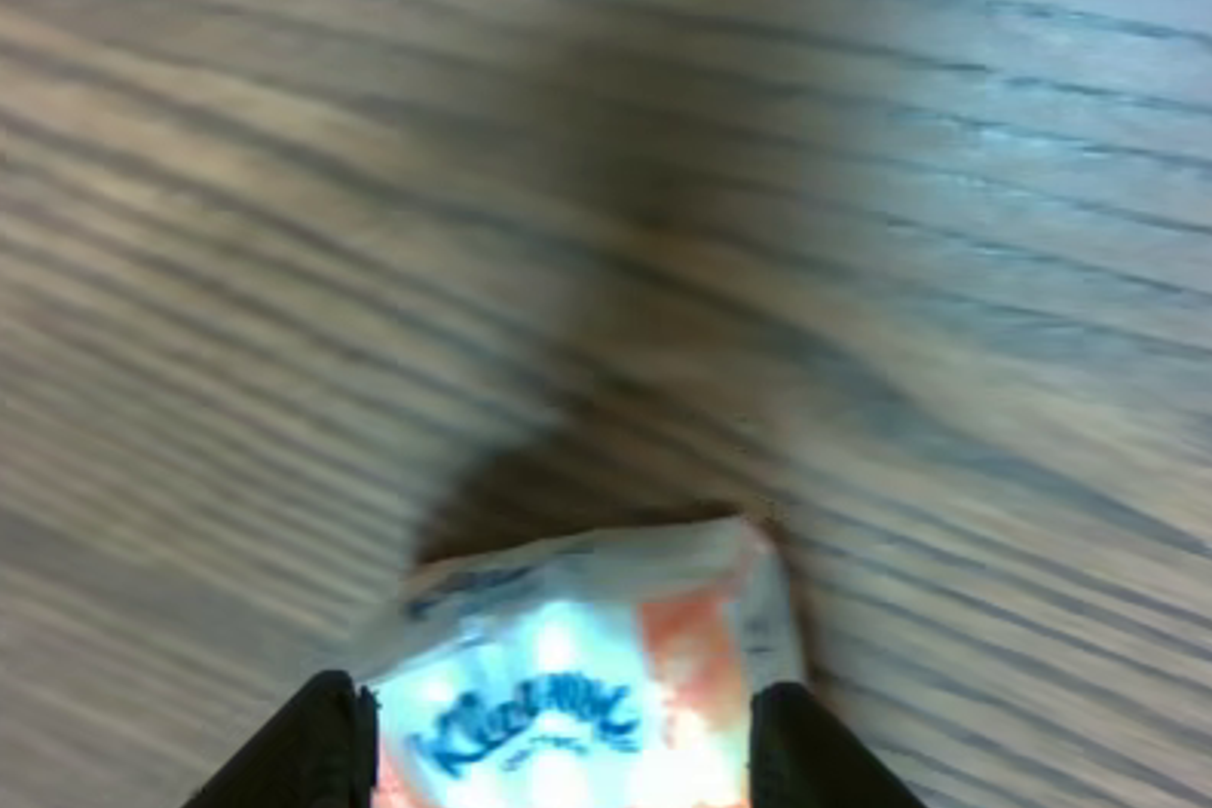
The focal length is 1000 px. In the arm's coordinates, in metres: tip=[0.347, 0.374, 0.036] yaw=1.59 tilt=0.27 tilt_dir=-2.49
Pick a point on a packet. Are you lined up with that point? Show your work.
Packet: pixel (570, 659)
Where the gripper would land: (606, 652)
Error right in the image ~ -0.004 m
Error up in the image ~ -0.002 m
Image right, in the arm's axes = (cos(yaw), sin(yaw)) = (cos(1.59), sin(1.59)) = (-0.019, 1.000)
Image up, in the arm's axes = (-sin(yaw), cos(yaw)) = (-1.000, -0.019)
Move = error right * image right + error up * image up = -0.004 * (-0.019, 1.000) + (-0.002) * (-1.000, -0.019) = (0.002, -0.004) m
New position = tip + move = (0.347, 0.374) + (0.002, -0.004) = (0.349, 0.370) m
Length of the move = sqrt(0.002**2 + (-0.004)**2) = 0.004 m
Lined up (within 0.02 m)? 0.004 < 0.02, so yes
